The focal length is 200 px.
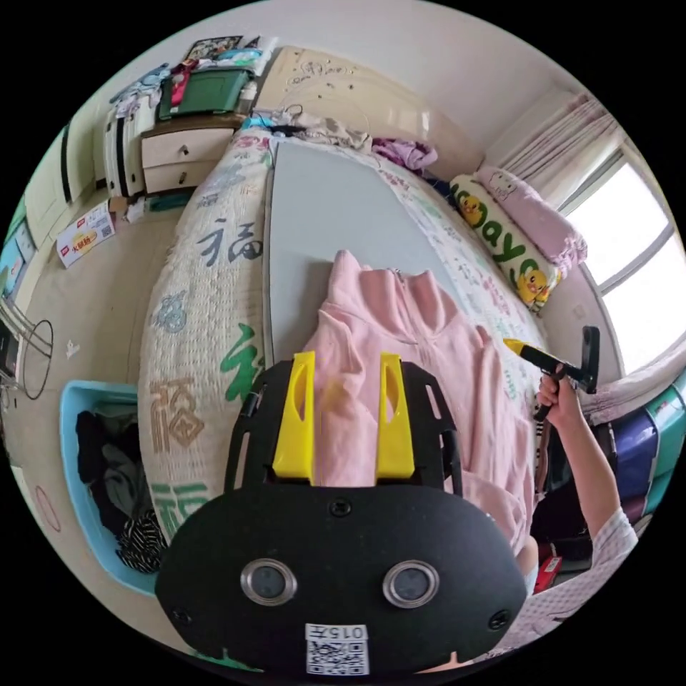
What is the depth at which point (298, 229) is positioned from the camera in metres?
0.26

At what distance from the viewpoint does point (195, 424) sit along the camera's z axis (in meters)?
0.14

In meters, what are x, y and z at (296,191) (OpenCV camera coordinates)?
(-0.090, -0.295, 0.302)

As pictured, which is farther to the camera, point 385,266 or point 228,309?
point 385,266

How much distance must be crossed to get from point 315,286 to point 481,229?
1041 millimetres

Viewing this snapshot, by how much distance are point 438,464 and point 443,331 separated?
9.68 inches

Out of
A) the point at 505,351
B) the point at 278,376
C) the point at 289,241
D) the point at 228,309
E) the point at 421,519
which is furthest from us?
the point at 505,351

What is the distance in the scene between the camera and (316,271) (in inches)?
9.38

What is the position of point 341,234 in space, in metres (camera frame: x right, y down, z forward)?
(-0.005, -0.184, 0.293)

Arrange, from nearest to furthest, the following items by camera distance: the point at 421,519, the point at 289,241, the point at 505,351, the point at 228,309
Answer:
the point at 421,519 < the point at 228,309 < the point at 289,241 < the point at 505,351

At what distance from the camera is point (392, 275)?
245 millimetres

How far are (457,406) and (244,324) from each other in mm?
276

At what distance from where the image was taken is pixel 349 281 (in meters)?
0.22

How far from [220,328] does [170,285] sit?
99mm

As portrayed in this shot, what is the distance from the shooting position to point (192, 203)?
22.8 centimetres

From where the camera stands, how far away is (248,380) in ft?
0.56

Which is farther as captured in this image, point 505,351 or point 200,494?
point 505,351

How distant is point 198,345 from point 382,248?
319 mm

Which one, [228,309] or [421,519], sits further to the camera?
[228,309]

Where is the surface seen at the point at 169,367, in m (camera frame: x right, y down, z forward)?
(-0.169, 0.018, 0.149)

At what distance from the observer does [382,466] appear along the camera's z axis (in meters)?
0.06

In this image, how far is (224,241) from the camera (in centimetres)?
22.0

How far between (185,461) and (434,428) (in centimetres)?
19.1
